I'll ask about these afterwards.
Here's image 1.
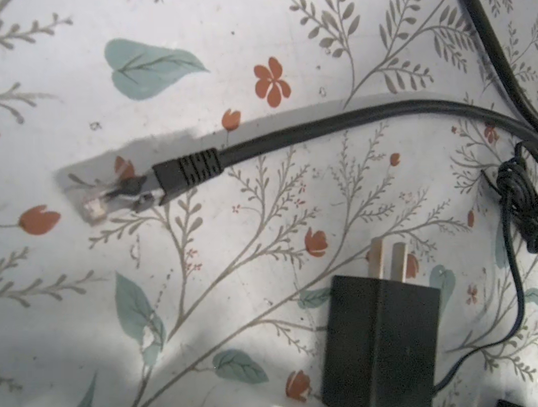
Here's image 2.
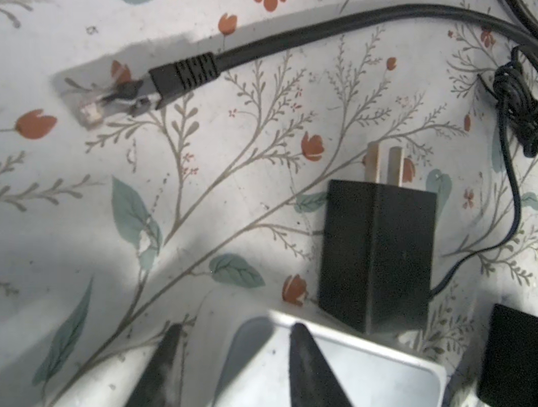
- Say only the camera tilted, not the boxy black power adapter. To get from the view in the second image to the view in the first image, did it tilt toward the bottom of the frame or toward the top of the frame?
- Toward the top of the frame
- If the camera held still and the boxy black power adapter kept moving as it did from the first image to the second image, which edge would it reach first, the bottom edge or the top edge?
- The top edge
